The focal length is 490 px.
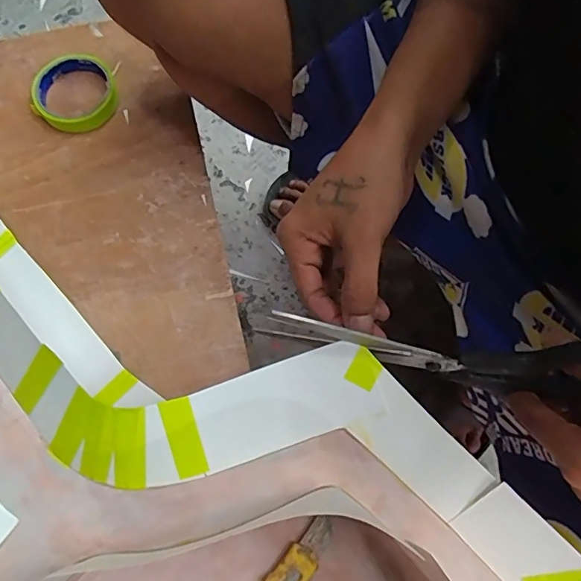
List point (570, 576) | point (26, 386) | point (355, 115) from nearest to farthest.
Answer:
1. point (570, 576)
2. point (26, 386)
3. point (355, 115)

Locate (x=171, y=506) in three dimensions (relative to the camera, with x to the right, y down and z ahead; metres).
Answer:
(-0.069, 0.125, 0.282)

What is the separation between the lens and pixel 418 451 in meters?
0.29

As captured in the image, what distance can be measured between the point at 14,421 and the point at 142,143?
1.048 ft

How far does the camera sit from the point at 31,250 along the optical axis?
0.47 meters

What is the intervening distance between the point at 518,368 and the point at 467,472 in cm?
6.6

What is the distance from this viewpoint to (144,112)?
0.52m

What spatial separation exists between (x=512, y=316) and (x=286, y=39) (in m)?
0.28

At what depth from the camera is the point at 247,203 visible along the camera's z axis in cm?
75.8

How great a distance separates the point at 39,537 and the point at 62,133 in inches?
15.74

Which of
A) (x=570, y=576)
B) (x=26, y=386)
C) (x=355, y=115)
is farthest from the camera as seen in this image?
(x=355, y=115)

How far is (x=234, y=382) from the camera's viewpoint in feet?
0.95

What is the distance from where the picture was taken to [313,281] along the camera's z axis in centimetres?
31.2

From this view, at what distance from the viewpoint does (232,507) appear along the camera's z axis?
28.4 cm

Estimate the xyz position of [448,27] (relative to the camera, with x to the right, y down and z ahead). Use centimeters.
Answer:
(10.6, -17.7, 32.5)

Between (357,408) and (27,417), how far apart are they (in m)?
0.20

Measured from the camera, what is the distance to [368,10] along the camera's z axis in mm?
371

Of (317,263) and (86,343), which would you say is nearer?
(317,263)

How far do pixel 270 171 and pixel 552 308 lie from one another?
0.52m

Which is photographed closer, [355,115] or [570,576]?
[570,576]

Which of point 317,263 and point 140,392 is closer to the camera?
point 317,263

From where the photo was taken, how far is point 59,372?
0.910ft

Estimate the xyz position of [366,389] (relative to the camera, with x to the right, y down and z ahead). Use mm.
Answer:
(46, 60, 299)
